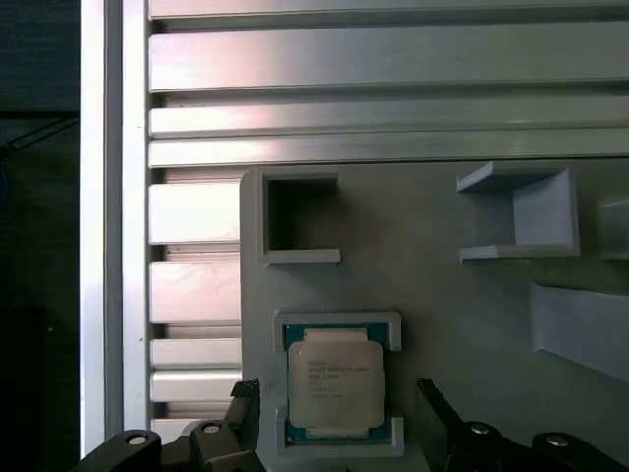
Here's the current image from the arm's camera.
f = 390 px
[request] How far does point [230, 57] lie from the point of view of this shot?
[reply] 20.3 centimeters.
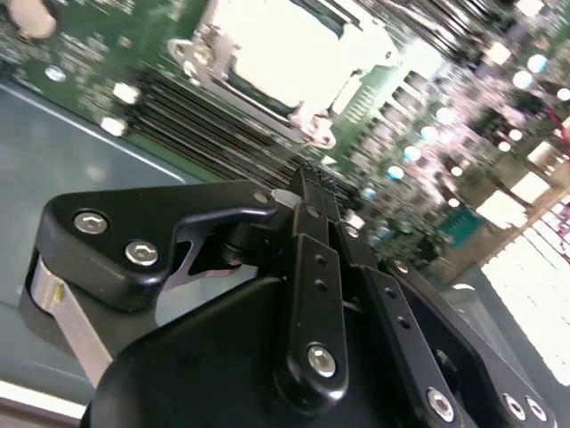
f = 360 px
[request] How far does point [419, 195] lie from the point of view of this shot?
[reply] 22.9 centimeters.
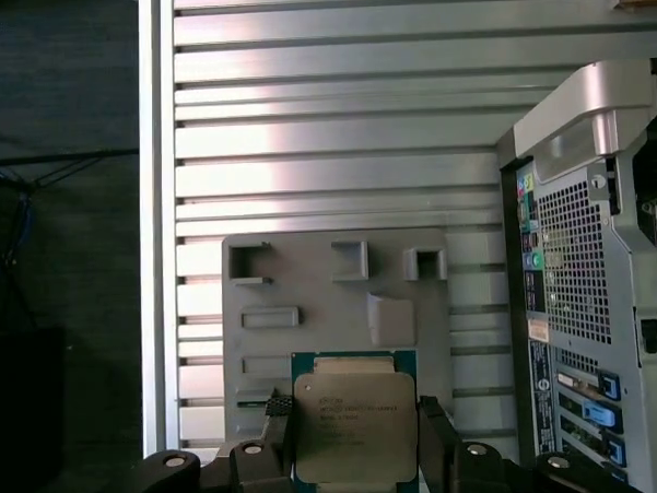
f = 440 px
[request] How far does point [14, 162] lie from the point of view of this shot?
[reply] 102.8 centimeters.
